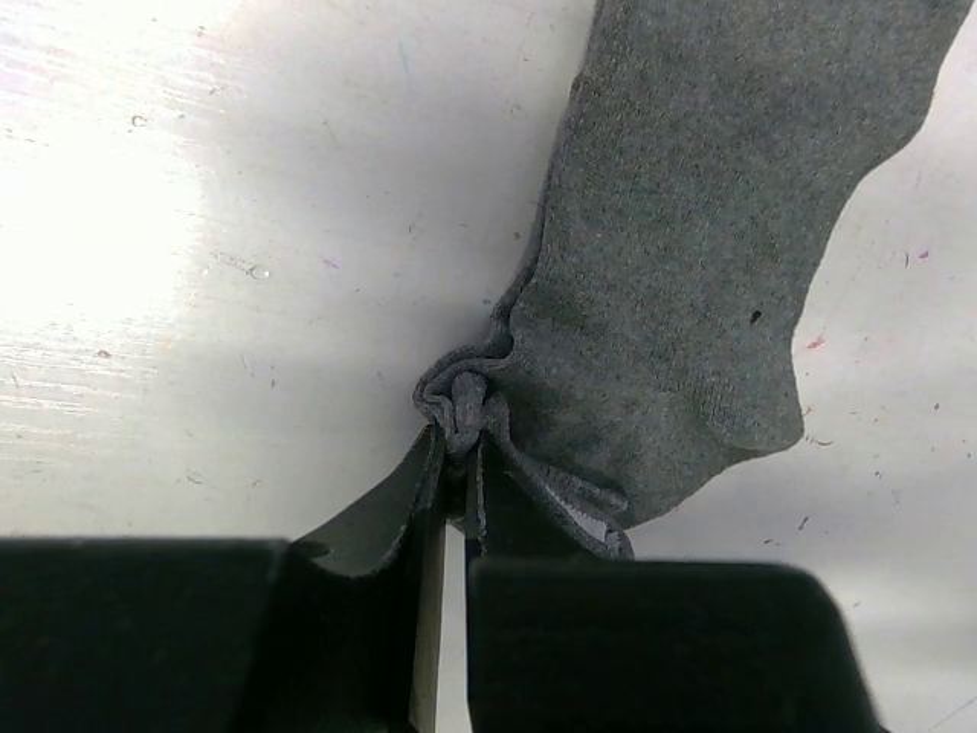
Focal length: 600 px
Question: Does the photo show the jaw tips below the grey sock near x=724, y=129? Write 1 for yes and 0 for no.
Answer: 1.

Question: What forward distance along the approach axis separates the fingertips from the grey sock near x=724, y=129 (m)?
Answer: About 0.054 m along the axis.

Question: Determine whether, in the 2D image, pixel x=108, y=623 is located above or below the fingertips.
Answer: In the 2D image, pixel x=108, y=623 is below the fingertips.

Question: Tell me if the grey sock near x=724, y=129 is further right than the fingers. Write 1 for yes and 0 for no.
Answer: 1

